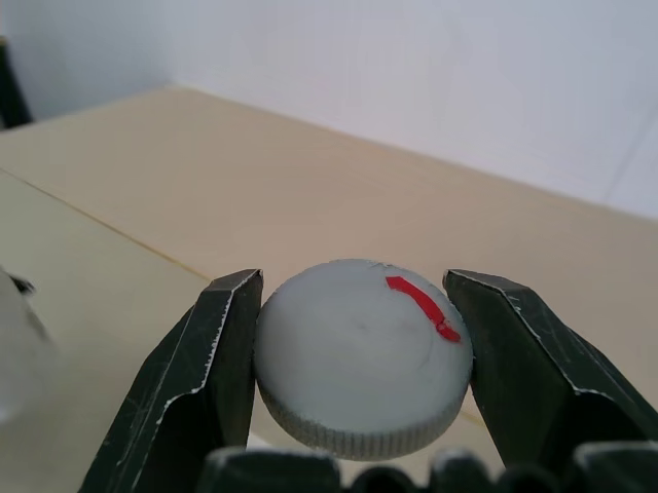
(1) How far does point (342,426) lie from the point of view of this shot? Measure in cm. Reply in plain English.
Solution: Roughly 7.0 centimeters.
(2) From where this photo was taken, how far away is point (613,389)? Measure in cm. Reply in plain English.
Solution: I'd say 5.8 centimeters.
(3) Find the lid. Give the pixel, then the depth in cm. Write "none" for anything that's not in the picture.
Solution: (363,355), 7.7 centimeters
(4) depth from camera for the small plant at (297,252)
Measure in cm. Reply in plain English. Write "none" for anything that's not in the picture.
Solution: none
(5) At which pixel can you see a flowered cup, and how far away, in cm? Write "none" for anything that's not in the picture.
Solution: none
